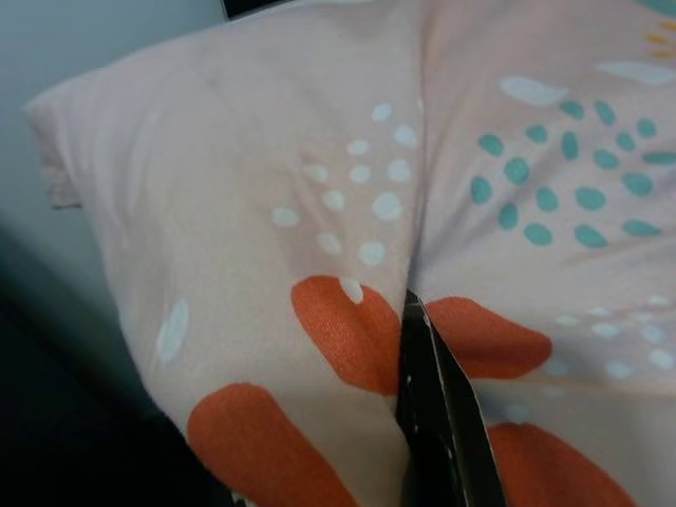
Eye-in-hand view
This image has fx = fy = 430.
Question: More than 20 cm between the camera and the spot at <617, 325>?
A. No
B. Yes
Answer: A. No

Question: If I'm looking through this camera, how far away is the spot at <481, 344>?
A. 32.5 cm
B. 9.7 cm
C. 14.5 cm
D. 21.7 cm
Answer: B. 9.7 cm

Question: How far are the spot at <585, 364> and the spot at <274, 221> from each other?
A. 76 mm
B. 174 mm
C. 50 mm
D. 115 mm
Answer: A. 76 mm

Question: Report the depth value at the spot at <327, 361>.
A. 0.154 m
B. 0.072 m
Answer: B. 0.072 m

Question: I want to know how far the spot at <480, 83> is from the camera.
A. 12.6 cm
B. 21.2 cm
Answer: A. 12.6 cm

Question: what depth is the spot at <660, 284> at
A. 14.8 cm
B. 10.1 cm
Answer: B. 10.1 cm

